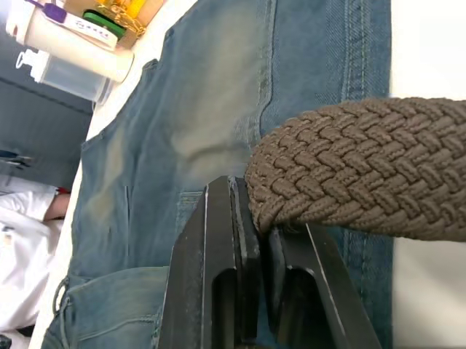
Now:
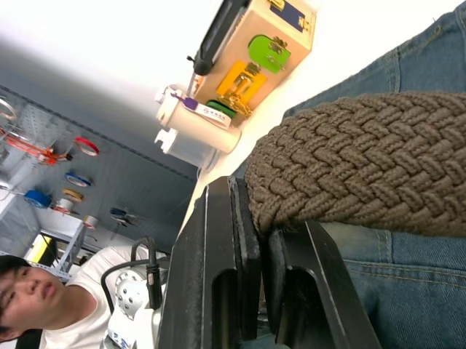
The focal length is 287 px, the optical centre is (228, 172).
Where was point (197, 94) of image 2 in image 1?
[66, 0]
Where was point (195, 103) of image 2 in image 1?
[62, 13]
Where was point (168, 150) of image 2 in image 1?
[41, 78]
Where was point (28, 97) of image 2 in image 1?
out of view
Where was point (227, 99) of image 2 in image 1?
[110, 10]
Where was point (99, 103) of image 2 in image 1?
out of view
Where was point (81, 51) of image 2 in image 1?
out of view
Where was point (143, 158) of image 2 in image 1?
[18, 87]
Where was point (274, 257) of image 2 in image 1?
on the gripper
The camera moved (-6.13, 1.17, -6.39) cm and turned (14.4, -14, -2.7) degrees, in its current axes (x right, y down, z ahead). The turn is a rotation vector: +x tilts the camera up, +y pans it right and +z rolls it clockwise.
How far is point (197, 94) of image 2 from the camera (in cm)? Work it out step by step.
In image 1: (66, 0)
Lens distortion: small
Without the rotation = (66, 0) rotated by (-14.4, 14, 2.7) degrees = (165, 93)
Shift in x = 165 - 197 = -32 px
Pixels from centre = 165 - 228 = -63 px
Depth = (focal length · move right - pixels from centre · move ahead) / shift = (287 · (-6.13) - (-63) · (-6.39)) / (-32) = (-1759.31 - 402.57) / (-32) = -2161.88 / (-32) = 67.6 cm
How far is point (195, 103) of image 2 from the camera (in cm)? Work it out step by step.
In image 1: (62, 13)
Lens distortion: small
Without the rotation = (62, 13) rotated by (-14.4, 14, 2.7) degrees = (161, 103)
Shift in x = 161 - 195 = -34 px
Pixels from centre = 161 - 228 = -67 px
Depth = (focal length · move right - pixels from centre · move ahead) / shift = (287 · (-6.13) - (-67) · (-6.39)) / (-34) = (-1759.31 - 428.13) / (-34) = -2187.44 / (-34) = 64.3 cm
